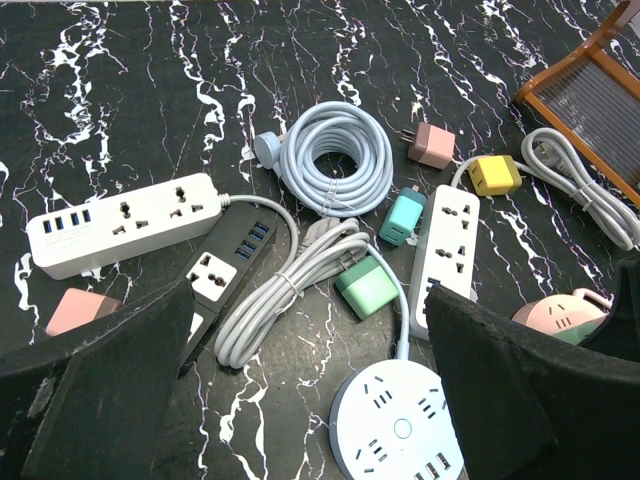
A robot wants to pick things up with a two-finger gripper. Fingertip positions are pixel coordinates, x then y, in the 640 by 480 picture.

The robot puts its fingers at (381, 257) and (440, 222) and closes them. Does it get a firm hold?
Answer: No

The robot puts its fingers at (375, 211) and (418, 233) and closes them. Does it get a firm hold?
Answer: Yes

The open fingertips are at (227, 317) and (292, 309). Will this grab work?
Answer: No

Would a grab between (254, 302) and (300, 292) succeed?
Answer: No

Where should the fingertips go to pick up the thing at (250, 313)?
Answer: [[261, 280], [294, 313]]

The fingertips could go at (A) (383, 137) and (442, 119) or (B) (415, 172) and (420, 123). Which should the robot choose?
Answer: B

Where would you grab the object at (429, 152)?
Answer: [[399, 163], [459, 144]]

